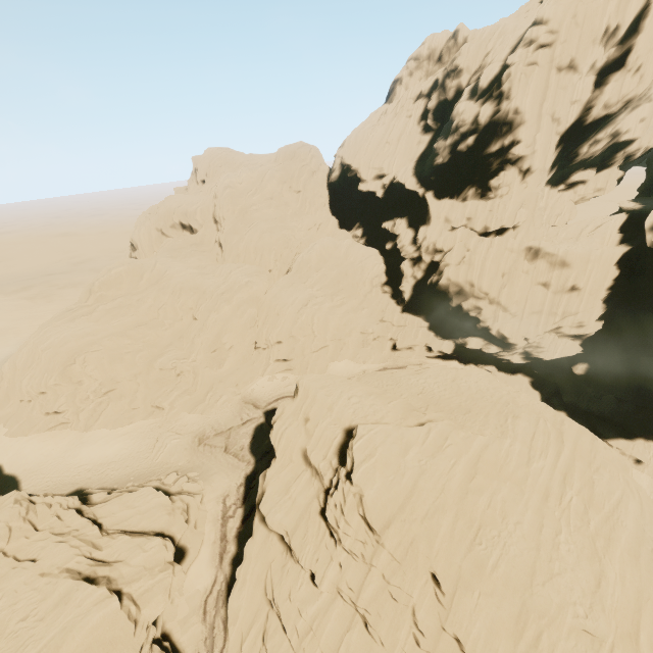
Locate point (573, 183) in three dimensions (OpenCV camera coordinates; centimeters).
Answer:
(3188, -1847, 4206)

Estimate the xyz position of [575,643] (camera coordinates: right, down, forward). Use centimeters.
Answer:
(1145, 1455, 1499)

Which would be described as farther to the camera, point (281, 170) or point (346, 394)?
point (281, 170)

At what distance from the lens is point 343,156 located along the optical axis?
54.7 meters

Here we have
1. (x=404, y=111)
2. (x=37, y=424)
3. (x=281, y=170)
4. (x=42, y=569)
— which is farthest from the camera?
(x=281, y=170)

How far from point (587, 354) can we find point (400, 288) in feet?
76.3

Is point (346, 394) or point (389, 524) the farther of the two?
point (346, 394)

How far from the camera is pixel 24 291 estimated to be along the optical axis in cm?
6956

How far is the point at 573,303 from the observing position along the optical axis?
3650 centimetres

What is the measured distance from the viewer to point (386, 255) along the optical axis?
52.2 meters

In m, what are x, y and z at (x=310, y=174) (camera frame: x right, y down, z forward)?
(-2.84, -27.19, 58.59)

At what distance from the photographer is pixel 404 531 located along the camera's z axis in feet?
57.1

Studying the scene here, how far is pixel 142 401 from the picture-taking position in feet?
129

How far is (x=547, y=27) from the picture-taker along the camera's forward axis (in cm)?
3036

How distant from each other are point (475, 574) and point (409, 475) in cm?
540

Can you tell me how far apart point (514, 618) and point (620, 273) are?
3656cm

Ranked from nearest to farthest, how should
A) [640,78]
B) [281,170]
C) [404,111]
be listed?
[640,78], [404,111], [281,170]

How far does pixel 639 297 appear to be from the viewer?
34.6 meters

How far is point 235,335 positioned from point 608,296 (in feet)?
142

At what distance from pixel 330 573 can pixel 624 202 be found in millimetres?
50519

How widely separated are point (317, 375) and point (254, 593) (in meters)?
15.0

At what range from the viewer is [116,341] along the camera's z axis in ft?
127

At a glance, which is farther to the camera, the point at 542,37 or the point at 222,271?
the point at 222,271
